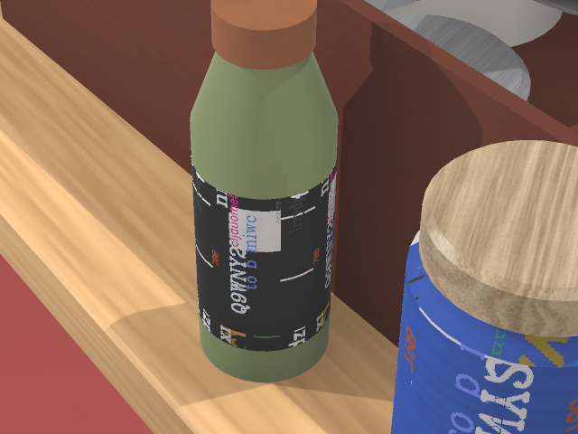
### What's nearer the camera in this picture, the bottle @ (264,192) or the spot at (10,364)?
bottle @ (264,192)

### Camera distance of the spot at (358,237)? I need it in cm. No need to be exact. Leave out the unit.
45

### what depth is the spot at (181,89) at
I need it in cm. No need to be exact. Leave out the unit.
51

### How far from the camera would you say the spot at (366,29) is? I need it in cm. No need to be exact. Leave out the unit.
40

### What is the range offset of the spot at (23,100) behind the spot at (406,387)? I need it in cm. No need to be exact. Leave out the unit.
24

